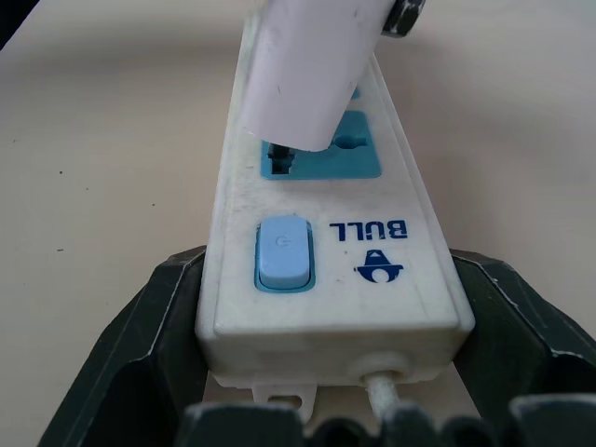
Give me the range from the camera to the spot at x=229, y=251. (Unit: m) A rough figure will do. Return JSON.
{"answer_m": 0.08}
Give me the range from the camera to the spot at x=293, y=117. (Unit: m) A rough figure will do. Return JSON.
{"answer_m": 0.08}
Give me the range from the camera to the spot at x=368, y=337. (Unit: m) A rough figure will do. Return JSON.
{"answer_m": 0.07}
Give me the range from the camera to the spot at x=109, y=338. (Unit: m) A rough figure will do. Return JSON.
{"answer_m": 0.06}
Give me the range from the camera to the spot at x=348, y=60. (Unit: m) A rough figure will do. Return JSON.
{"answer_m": 0.07}
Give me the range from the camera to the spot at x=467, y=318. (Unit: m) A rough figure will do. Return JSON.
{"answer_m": 0.07}
